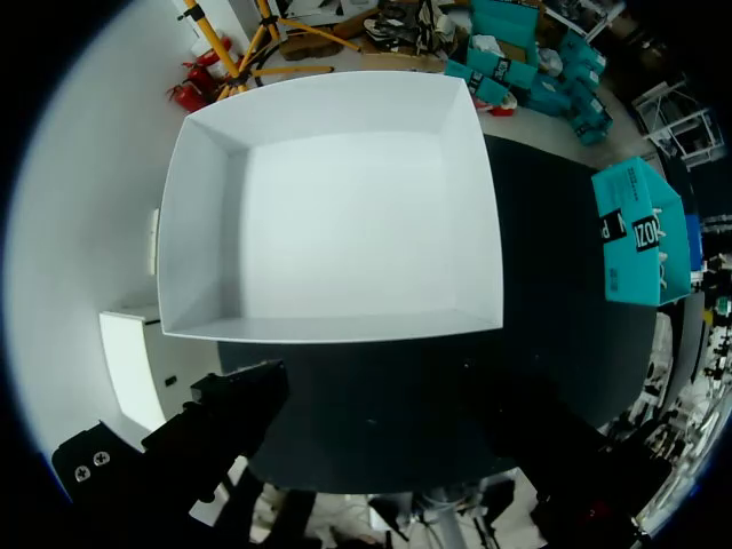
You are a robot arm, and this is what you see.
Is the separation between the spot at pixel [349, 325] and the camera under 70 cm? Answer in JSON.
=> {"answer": true}
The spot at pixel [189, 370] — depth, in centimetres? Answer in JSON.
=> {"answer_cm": 47.6}
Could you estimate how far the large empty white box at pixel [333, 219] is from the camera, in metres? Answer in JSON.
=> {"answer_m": 0.341}
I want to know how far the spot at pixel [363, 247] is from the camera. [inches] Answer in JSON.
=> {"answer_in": 13.5}
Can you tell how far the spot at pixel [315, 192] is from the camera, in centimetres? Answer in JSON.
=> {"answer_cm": 33.9}
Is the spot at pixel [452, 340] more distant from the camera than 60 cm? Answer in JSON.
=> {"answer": false}
